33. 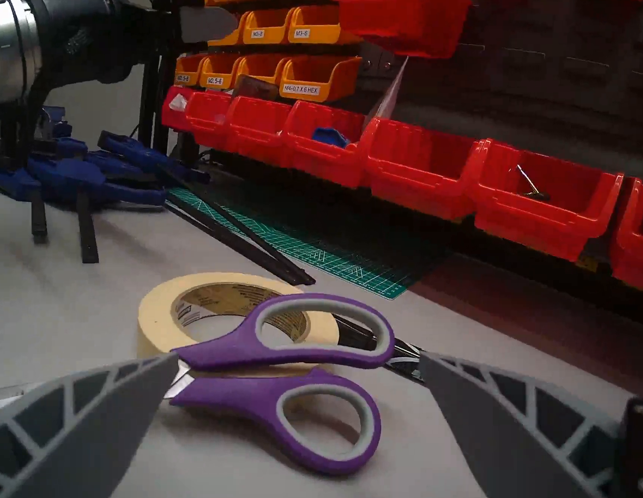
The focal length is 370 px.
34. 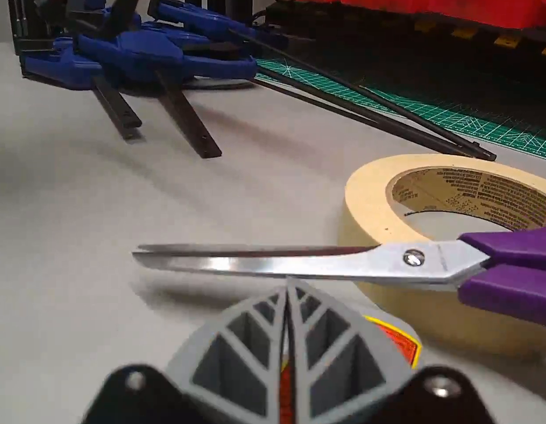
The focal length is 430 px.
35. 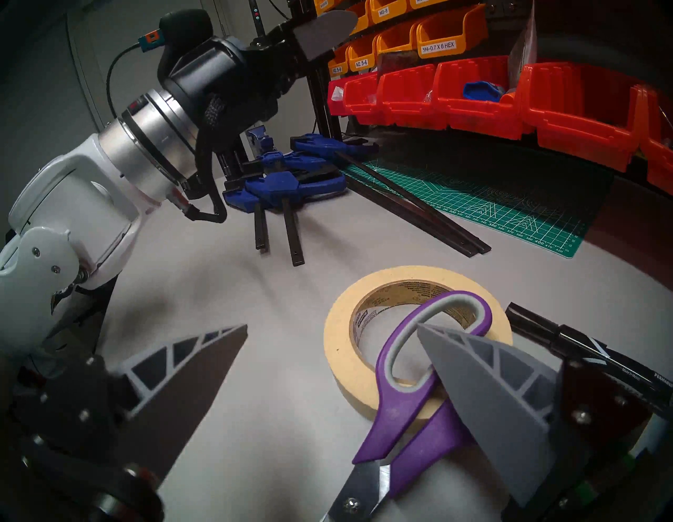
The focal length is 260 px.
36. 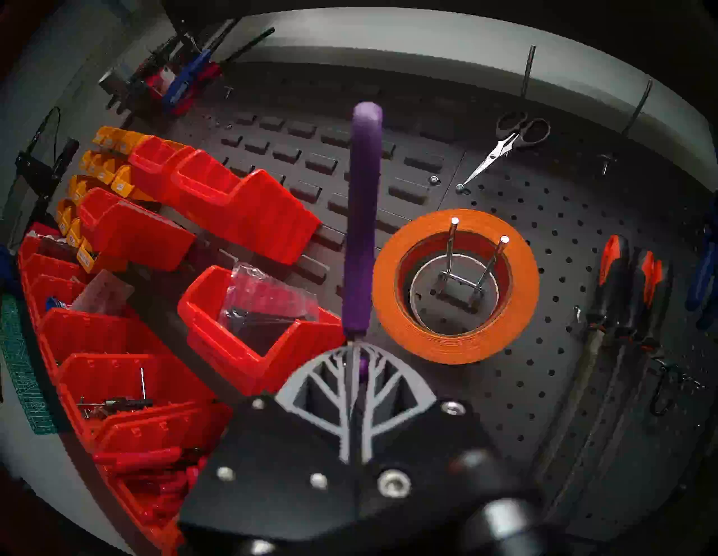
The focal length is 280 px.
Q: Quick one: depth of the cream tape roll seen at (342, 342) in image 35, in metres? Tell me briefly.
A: Somewhere near 0.159 m.
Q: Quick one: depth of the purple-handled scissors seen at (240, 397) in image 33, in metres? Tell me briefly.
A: Looks like 0.145 m.
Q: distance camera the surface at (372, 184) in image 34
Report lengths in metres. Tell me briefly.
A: Estimated at 0.186 m.
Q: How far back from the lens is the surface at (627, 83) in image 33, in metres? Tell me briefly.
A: Somewhere near 0.347 m.
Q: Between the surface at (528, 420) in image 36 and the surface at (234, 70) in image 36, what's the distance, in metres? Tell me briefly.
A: Approximately 0.840 m.
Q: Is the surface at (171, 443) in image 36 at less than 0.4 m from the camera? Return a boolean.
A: true
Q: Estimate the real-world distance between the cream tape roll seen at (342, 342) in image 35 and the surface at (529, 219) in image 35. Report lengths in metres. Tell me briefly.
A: Roughly 0.246 m in a straight line.
